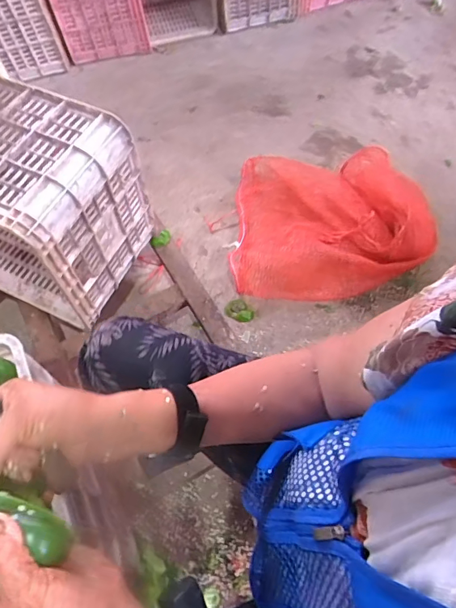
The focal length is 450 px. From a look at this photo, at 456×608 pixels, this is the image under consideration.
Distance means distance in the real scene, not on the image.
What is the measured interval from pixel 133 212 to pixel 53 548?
0.701 metres

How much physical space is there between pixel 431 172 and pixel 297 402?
81.2cm

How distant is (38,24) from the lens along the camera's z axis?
1.210 metres

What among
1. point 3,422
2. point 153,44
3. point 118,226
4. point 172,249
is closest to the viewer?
point 3,422

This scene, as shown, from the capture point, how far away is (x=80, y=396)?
1.268 ft

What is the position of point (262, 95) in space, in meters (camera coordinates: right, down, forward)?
(0.093, -0.556, 1.210)

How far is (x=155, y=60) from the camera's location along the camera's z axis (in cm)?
127.2

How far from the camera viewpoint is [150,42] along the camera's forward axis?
4.125 ft

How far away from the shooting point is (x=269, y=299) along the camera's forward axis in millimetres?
1045

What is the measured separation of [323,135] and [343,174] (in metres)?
0.155

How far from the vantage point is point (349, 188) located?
1030mm

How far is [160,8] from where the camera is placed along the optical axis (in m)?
1.276

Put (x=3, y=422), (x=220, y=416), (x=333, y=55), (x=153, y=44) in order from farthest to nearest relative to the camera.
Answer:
1. (x=153, y=44)
2. (x=333, y=55)
3. (x=220, y=416)
4. (x=3, y=422)

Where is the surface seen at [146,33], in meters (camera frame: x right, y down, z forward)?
(-0.223, -0.737, 1.236)

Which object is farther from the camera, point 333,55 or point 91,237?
point 333,55

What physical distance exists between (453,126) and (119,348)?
986 mm

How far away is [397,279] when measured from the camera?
0.976 metres

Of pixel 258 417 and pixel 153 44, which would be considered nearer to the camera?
pixel 258 417

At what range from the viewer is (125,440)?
1.295 feet

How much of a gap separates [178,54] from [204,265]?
63.1 cm

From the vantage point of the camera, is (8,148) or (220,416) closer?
(220,416)

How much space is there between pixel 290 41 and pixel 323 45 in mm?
91

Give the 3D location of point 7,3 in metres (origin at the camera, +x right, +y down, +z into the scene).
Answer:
(-0.564, -0.769, 1.162)
